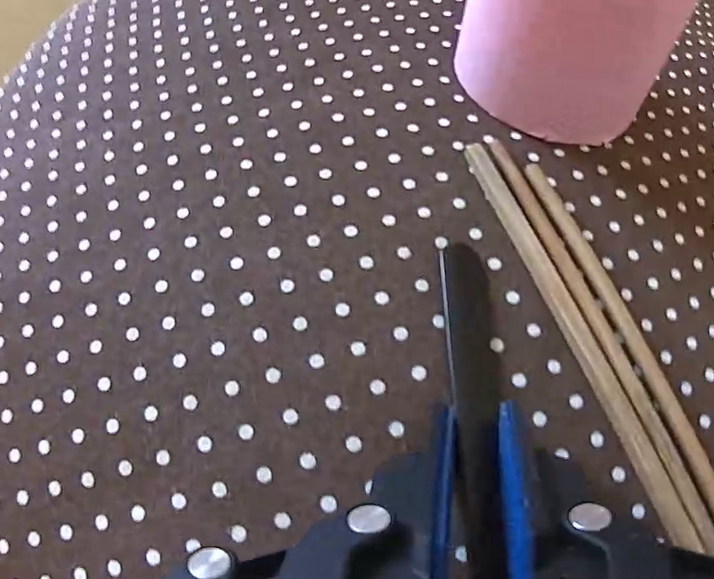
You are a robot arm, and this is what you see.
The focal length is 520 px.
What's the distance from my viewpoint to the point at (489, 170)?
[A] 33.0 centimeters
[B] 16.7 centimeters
[B]
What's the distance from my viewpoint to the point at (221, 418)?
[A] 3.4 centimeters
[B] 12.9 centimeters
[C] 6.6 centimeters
[B]
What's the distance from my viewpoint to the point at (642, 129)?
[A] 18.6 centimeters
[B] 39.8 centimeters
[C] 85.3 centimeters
[A]
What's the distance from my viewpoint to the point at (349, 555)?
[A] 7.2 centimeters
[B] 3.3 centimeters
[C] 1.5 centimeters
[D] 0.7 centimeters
[A]
